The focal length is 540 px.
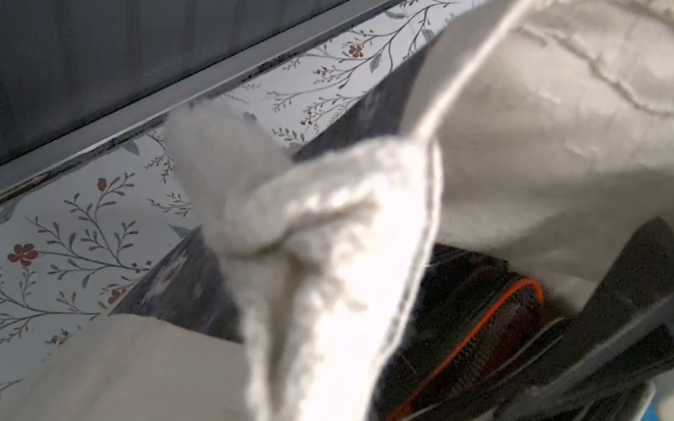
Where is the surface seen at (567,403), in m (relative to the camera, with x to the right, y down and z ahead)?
(0.077, 0.062, 0.190)

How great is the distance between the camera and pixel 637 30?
0.444ft

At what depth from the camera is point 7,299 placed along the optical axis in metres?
0.353

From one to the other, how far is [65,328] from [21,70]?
0.170m

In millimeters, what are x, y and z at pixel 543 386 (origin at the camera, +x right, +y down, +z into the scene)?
(67, 56, 186)

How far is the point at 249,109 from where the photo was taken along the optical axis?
505 mm

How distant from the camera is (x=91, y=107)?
44.0 centimetres

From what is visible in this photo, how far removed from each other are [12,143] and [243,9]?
0.224 metres

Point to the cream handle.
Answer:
(300, 299)

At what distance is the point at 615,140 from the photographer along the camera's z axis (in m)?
0.166

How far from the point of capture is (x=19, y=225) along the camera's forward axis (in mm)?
381

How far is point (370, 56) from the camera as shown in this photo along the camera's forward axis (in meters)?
0.588

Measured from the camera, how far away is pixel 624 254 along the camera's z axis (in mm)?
180

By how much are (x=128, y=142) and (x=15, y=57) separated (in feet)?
0.360
